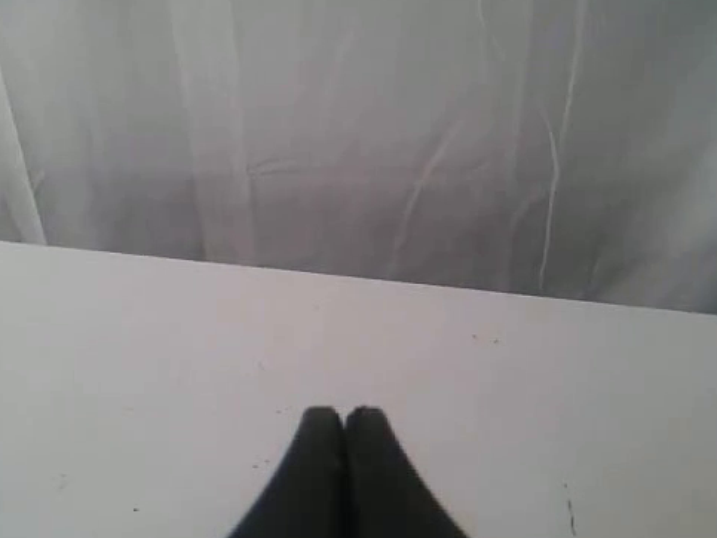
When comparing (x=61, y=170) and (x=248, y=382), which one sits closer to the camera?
(x=248, y=382)

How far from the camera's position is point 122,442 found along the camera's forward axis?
0.516 metres

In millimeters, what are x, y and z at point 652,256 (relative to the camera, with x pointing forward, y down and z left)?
(769, -13, -302)

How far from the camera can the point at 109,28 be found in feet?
2.416

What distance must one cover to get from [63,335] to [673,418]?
19.62 inches

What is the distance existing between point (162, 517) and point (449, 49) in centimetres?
48.3

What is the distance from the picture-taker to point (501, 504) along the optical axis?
1.580ft

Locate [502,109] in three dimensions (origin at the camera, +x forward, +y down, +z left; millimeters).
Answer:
(720, -156, -140)

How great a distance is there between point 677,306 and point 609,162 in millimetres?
182

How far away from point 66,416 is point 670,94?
23.04 inches

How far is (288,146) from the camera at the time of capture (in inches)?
30.63

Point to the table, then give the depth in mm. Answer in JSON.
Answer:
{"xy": [39, 388], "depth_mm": 563}

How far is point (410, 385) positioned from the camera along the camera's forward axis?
582mm

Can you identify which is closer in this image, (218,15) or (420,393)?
(420,393)

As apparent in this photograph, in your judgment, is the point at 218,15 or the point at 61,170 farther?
the point at 61,170

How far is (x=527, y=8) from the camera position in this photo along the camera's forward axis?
66.5 centimetres

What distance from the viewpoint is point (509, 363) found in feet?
2.014

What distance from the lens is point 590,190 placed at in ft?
2.450
